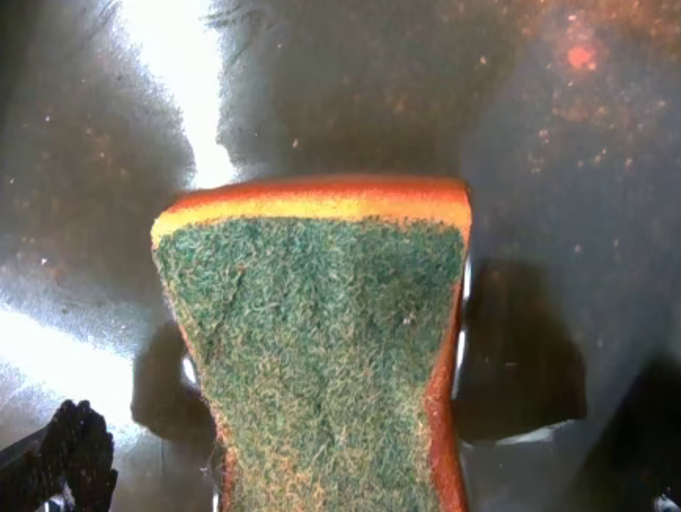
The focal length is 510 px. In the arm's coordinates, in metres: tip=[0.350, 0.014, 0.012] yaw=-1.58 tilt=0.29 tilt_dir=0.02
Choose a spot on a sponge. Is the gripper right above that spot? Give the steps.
Sponge: at (309, 266)
Spot straight below the gripper: (358, 437)
Offset right in the image ~ -0.008 m
Offset up in the image ~ 0.033 m
Image right, in the arm's axes = (cos(yaw), sin(yaw)) = (cos(-1.58), sin(-1.58)) = (-0.009, -1.000)
Image up, in the arm's axes = (-sin(yaw), cos(yaw)) = (1.000, -0.009)
Move = offset right * image right + offset up * image up = -0.008 * (-0.009, -1.000) + 0.033 * (1.000, -0.009) = (0.033, 0.008) m
New position = tip + move = (0.350, 0.014) + (0.033, 0.008) = (0.383, 0.022) m
Distance to move = sqrt(0.033**2 + 0.008**2) = 0.034 m
Lined up (within 0.02 m)? 0.034 >= 0.02, so no
